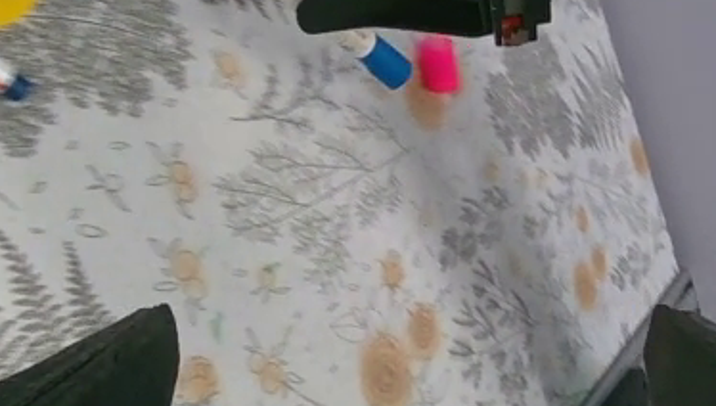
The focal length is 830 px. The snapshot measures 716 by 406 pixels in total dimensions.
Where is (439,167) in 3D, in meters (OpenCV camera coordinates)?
(0.048, -0.021, 0.481)

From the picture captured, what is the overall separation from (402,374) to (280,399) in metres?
0.088

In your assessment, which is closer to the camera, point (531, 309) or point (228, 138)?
point (228, 138)

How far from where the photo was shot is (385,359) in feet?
1.323

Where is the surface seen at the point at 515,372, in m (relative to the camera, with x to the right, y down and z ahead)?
(0.098, 0.104, 0.498)

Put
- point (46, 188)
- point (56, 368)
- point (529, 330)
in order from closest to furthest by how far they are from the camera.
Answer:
point (56, 368), point (46, 188), point (529, 330)

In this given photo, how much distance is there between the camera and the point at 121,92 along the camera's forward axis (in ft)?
1.038

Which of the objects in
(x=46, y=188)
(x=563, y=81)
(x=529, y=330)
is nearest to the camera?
(x=46, y=188)

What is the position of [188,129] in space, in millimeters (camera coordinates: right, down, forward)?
(-67, -29, 338)

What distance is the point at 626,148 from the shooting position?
0.748 metres

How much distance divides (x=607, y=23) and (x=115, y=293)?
2.097ft

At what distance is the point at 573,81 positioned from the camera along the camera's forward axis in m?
0.679

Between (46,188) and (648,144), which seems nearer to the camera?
(46,188)

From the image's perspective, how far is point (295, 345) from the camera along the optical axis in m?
0.358

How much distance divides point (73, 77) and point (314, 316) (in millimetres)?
143

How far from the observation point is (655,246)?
2.479 ft

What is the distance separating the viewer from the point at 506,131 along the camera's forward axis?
561mm

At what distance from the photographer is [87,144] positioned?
0.299 meters

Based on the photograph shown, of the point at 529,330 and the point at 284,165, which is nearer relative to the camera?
the point at 284,165

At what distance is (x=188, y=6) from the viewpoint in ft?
1.159

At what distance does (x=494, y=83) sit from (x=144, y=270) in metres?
0.327

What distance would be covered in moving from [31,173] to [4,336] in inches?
2.14

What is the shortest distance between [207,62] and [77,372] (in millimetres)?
259
